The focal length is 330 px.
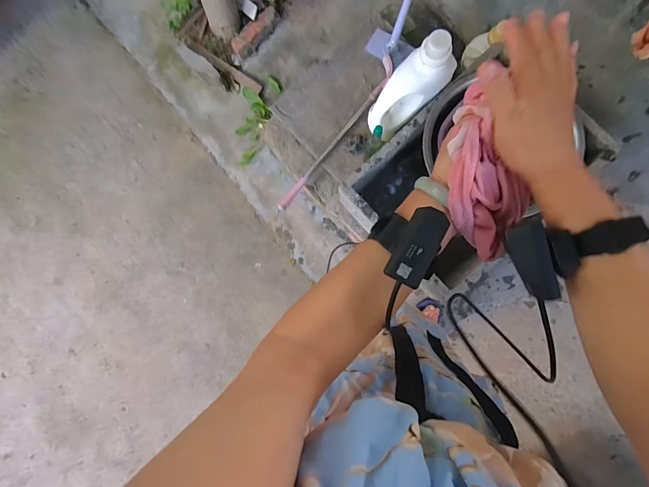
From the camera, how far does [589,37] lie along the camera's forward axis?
88.1cm

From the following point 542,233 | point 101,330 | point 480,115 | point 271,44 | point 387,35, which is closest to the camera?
point 542,233

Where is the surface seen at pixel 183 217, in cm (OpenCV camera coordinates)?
(-64.2, -11.8, 150.7)

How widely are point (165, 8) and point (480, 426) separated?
1864 millimetres

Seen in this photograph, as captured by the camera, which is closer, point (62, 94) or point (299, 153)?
point (299, 153)

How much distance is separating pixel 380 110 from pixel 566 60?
627 millimetres

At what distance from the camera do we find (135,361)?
4.938ft

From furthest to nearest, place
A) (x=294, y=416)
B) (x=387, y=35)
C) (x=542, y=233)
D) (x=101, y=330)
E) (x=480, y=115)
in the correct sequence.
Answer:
(x=101, y=330) → (x=387, y=35) → (x=480, y=115) → (x=542, y=233) → (x=294, y=416)

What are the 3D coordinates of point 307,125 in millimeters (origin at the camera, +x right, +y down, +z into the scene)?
(-58, -404, 1130)

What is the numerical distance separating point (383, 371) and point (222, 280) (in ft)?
3.965

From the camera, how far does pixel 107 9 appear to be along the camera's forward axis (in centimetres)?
156.7

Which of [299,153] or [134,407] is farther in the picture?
[134,407]

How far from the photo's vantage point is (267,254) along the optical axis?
4.851ft

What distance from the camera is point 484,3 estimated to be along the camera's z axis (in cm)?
106.1

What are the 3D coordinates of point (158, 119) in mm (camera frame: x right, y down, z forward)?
(-777, -578, 1543)

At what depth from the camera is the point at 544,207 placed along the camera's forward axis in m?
0.300

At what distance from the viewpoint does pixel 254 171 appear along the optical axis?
1.487 meters

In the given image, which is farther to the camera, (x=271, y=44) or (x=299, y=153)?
(x=271, y=44)

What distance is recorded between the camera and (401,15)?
3.352 feet

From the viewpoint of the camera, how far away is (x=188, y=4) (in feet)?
4.703

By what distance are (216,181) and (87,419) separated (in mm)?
1249

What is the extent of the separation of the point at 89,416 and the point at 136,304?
569 mm

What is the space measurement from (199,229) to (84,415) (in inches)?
40.18
